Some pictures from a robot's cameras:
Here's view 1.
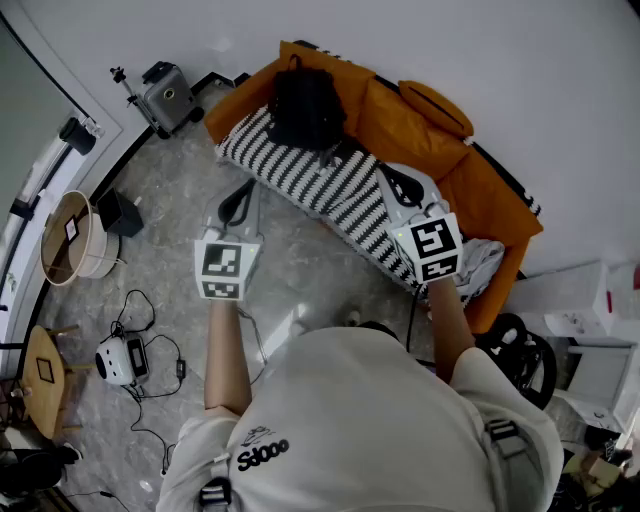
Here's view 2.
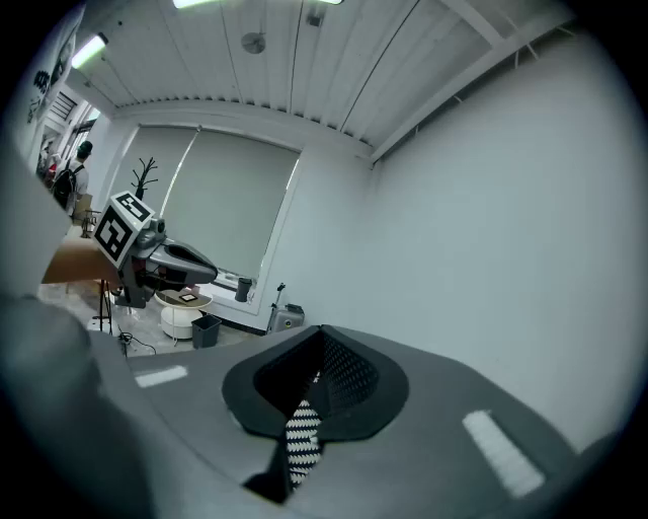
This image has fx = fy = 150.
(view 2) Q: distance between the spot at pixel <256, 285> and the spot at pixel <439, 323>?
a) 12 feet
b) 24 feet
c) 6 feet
c
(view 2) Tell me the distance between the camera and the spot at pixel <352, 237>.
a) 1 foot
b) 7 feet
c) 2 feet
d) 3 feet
b
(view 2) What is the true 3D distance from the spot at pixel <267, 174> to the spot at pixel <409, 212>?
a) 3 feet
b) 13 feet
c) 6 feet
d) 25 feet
c
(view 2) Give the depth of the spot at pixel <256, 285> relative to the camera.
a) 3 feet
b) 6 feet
b
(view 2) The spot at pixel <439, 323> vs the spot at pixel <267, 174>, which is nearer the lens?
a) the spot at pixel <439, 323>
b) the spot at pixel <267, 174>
a
